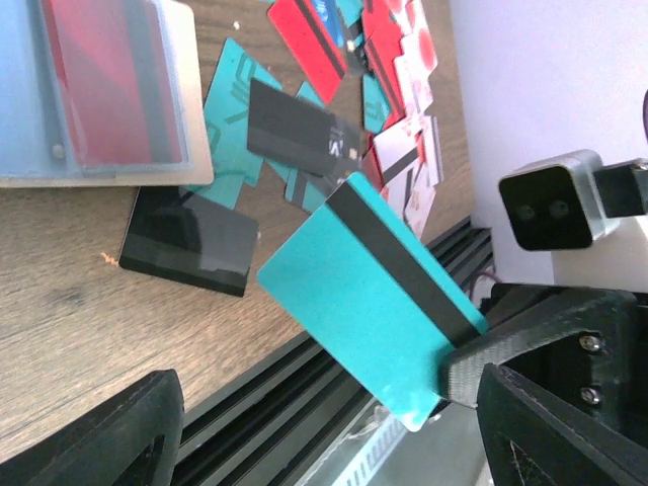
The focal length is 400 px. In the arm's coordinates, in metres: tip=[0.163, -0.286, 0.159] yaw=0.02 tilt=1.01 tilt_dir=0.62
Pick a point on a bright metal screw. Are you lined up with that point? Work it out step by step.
Bright metal screw: pixel (590, 395)
Where the gripper would land if it went straight down: (80, 334)
Offset right in the picture: about 0.116 m
Offset up in the picture: about -0.022 m
Picture right, in the arm's axes = (cos(yaw), sin(yaw)) = (cos(0.02), sin(0.02)) = (1.000, 0.020)
Picture up, in the arm's axes = (-sin(yaw), cos(yaw)) = (-0.020, 1.000)
Move = offset right * picture right + offset up * picture up = 0.116 * (1.000, 0.020) + (-0.022) * (-0.020, 1.000) = (0.116, -0.020) m
Target = tip + move = (0.163, -0.286) + (0.116, -0.020) = (0.279, -0.306) m
Distance to move = sqrt(0.116^2 + (-0.020)^2) = 0.118 m
Lined up (within 0.02 m)? 0.118 >= 0.02, so no
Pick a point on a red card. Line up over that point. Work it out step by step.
Red card: pixel (296, 19)
Where the gripper would land if it went straight down: (80, 334)
Offset right in the picture: about 0.148 m
Offset up in the picture: about 0.229 m
Picture right, in the arm's axes = (cos(yaw), sin(yaw)) = (cos(0.02), sin(0.02)) = (1.000, 0.020)
Picture up, in the arm's axes = (-sin(yaw), cos(yaw)) = (-0.020, 1.000)
Move = offset right * picture right + offset up * picture up = 0.148 * (1.000, 0.020) + 0.229 * (-0.020, 1.000) = (0.143, 0.232) m
Target = tip + move = (0.163, -0.286) + (0.143, 0.232) = (0.306, -0.054) m
Distance to move = sqrt(0.143^2 + 0.232^2) = 0.273 m
Lined up already (within 0.02 m)? 0.273 >= 0.02, so no
